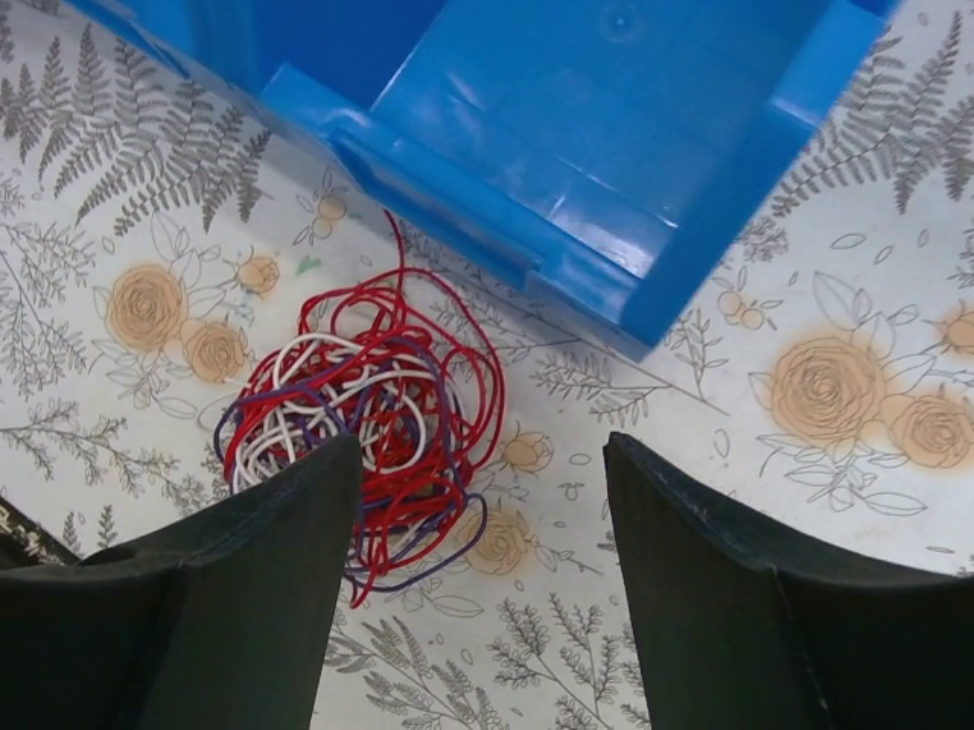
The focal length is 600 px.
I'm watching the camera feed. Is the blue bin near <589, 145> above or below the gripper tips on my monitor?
above
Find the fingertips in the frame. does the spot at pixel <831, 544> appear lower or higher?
lower
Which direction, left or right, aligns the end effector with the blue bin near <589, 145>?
right
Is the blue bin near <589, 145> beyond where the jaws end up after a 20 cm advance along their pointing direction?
no
